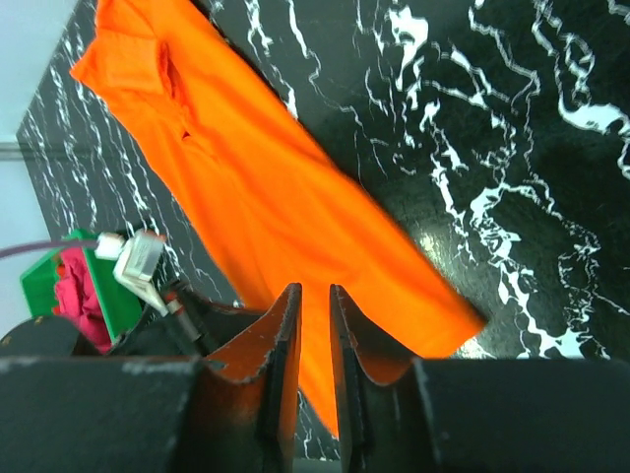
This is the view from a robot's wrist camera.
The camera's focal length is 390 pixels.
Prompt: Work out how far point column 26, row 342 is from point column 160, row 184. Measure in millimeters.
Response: 303mm.

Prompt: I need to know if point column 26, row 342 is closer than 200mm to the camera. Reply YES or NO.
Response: NO.

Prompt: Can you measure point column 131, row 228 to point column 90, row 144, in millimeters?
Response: 167mm.

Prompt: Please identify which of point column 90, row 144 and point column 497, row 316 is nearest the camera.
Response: Point column 497, row 316.

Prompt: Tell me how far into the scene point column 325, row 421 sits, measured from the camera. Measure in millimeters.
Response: 409mm.

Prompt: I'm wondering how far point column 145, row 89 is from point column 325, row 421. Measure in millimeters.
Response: 440mm.

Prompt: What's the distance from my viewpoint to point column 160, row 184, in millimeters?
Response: 523mm.

